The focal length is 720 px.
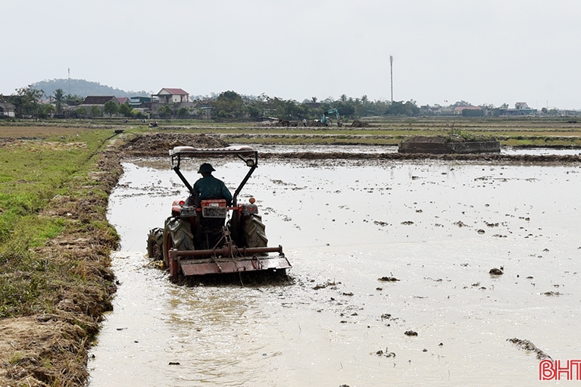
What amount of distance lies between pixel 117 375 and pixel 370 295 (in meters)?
3.98

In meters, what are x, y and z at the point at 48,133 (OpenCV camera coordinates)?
(-20.29, -5.03, 60.66)

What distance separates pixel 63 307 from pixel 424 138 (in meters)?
36.5

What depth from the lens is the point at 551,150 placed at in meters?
44.8

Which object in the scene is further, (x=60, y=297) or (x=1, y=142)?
(x=1, y=142)

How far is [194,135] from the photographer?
50957 millimetres

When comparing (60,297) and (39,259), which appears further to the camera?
(39,259)

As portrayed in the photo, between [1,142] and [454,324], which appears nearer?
[454,324]

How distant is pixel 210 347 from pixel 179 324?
94 centimetres

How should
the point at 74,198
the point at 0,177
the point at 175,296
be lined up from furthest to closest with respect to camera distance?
1. the point at 0,177
2. the point at 74,198
3. the point at 175,296

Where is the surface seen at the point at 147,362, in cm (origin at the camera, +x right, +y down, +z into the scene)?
(-142, 167, 715)

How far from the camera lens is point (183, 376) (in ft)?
22.2

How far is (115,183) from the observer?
82.4ft

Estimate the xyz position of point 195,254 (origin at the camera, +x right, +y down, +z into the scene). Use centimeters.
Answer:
(-134, 86, 1012)

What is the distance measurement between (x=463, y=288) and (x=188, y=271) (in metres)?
3.80

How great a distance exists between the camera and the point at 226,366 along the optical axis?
704 cm

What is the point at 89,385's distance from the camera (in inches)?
256

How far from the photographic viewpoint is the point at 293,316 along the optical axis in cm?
866

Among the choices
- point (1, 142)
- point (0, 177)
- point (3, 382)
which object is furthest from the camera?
point (1, 142)

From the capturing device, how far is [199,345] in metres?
7.66

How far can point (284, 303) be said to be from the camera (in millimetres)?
9229

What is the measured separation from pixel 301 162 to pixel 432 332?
2877cm

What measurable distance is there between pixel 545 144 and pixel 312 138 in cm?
1788
